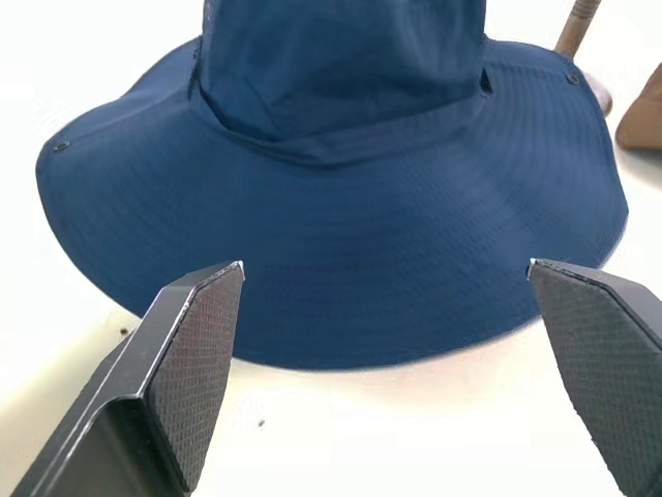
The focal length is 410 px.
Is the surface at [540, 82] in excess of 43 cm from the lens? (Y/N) N
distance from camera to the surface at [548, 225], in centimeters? 15.1 cm
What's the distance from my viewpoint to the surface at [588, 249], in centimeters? 14.6 cm
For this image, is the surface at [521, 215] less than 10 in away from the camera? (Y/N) Y
